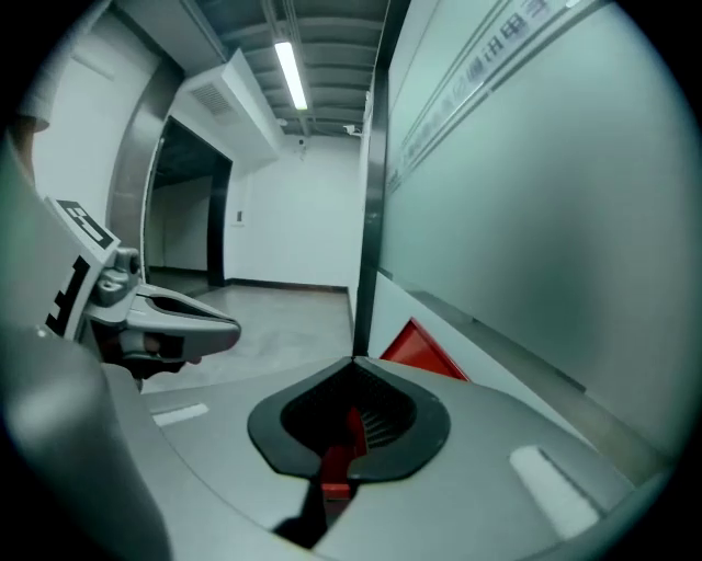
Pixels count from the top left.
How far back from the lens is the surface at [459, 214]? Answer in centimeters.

30.5 cm

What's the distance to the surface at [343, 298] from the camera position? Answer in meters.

2.798 m

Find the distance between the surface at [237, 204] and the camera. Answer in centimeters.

299.0 cm

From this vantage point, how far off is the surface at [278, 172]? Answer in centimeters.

292.7 cm

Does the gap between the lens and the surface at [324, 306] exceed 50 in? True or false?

True

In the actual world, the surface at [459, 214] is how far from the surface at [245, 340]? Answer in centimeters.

183.1 cm

